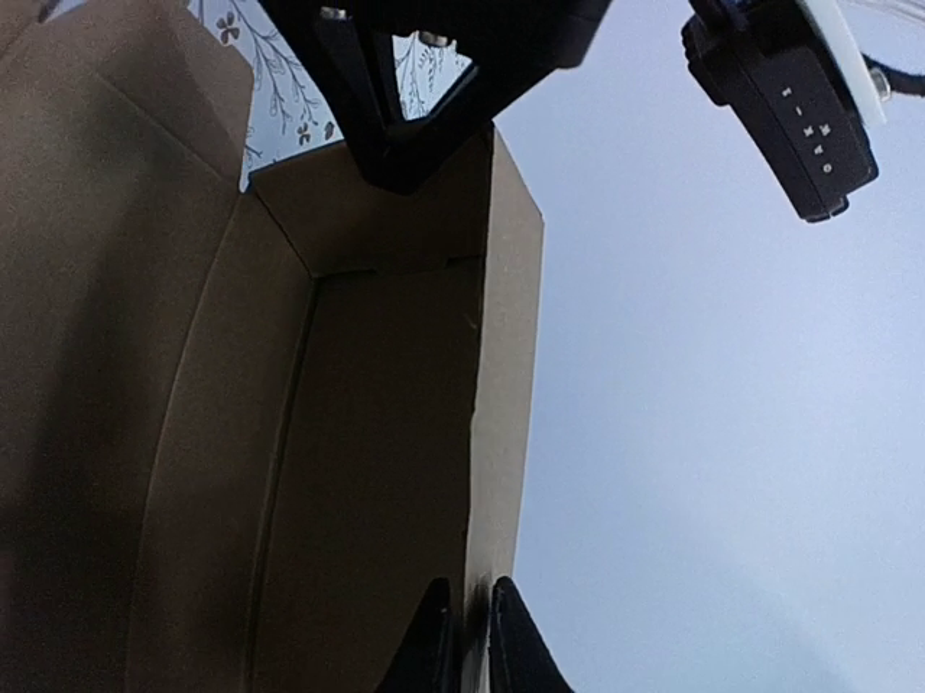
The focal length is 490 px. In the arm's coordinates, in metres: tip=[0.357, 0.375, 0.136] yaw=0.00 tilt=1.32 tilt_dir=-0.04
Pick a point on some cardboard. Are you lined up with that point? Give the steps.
Cardboard: pixel (265, 389)
Going straight down, the gripper lands at: (127, 491)
Offset right in the picture: about 0.069 m
Offset up in the picture: about -0.005 m, ignoring height (the point only appears above the landing spot because of the viewpoint)
Picture right, in the arm's axes = (cos(yaw), sin(yaw)) = (cos(0.00), sin(0.00)) = (1.000, 0.000)
Picture up, in the arm's axes = (-sin(yaw), cos(yaw)) = (0.000, 1.000)
Move = offset right * picture right + offset up * picture up = 0.069 * (1.000, 0.000) + (-0.005) * (0.000, 1.000) = (0.069, -0.005) m
New position = tip + move = (0.357, 0.375) + (0.069, -0.005) = (0.426, 0.370) m
Distance to move = sqrt(0.069^2 + (-0.005)^2) = 0.069 m
Lined up (within 0.02 m)? 0.069 >= 0.02, so no
